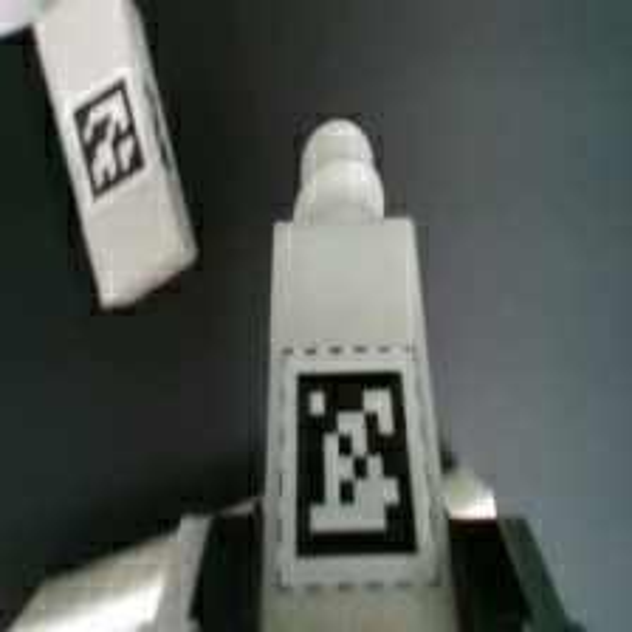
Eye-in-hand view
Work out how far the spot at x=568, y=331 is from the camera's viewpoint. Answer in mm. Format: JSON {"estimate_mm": 219}
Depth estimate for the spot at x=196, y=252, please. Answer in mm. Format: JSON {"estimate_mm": 196}
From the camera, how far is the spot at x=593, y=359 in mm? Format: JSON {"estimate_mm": 221}
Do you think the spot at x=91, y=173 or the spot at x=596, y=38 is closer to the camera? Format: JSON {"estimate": "spot at x=91, y=173"}
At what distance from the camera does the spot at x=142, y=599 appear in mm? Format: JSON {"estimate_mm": 191}
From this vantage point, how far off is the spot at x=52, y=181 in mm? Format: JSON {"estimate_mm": 194}
